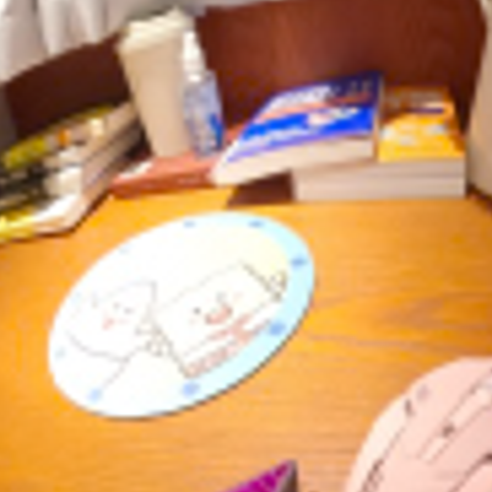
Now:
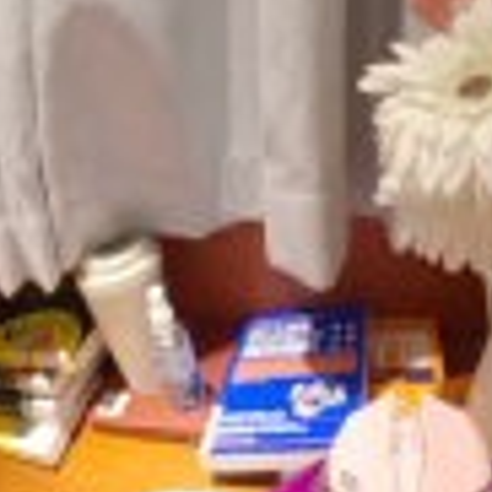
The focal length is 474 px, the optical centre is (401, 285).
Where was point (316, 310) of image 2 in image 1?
[335, 78]
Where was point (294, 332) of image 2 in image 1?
[314, 92]
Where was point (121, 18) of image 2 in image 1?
out of view
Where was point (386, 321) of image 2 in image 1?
[400, 86]
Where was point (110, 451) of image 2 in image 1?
[127, 209]
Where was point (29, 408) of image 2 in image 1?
[54, 183]
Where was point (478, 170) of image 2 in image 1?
out of view
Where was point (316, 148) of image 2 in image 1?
out of view
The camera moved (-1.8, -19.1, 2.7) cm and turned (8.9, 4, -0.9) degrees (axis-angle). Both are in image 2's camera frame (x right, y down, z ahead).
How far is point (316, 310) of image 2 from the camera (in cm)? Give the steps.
Same point in image 1: (335, 78)
Lens distortion: too large to triangulate
Depth ≈ 52.7 cm
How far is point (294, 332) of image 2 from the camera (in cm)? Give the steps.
Same point in image 1: (314, 92)
Lens distortion: too large to triangulate
Depth ≈ 49.7 cm
